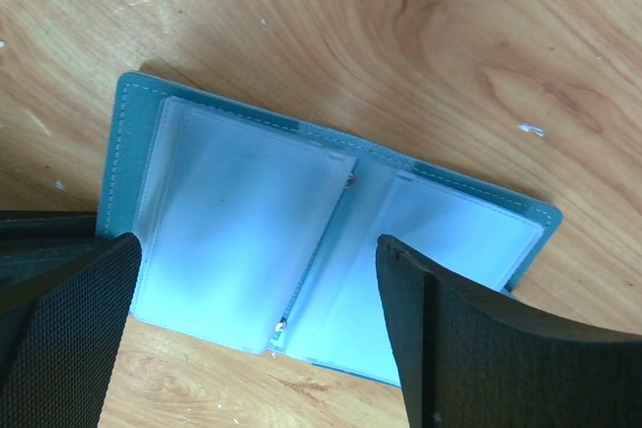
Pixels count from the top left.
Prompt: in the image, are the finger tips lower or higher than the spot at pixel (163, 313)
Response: Higher

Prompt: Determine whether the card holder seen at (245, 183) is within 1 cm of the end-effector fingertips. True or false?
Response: False

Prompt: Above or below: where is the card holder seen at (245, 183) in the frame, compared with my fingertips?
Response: Above

